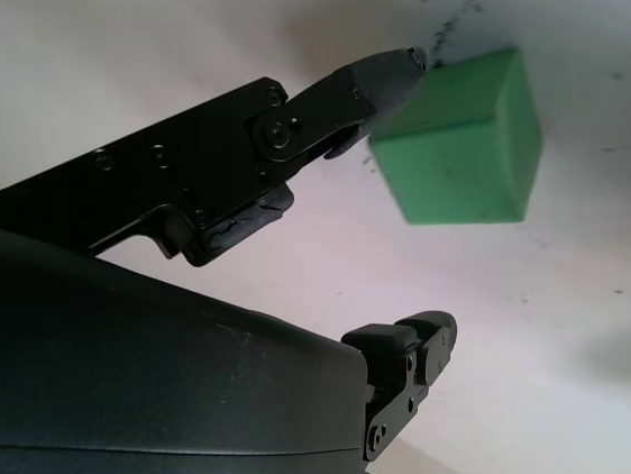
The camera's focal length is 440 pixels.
Pixel [424, 143] lies at roughly 0.15 m from the camera.
The distance from the camera to pixel [473, 301] is 0.29 m.
The estimated distance from pixel [603, 210] to pixel [620, 72] is 0.07 m.
The distance separating pixel [601, 229] and pixel [473, 301] is roughly 0.11 m.
Looking at pixel [603, 210] and pixel [487, 457], the one further back is pixel [487, 457].
The range from the camera to pixel [620, 72] is 0.15 m.
Of pixel [485, 101] and pixel [601, 229], nearest the camera position is pixel [485, 101].
A straight line from pixel [424, 143] to pixel [487, 457] would be 0.50 m long.
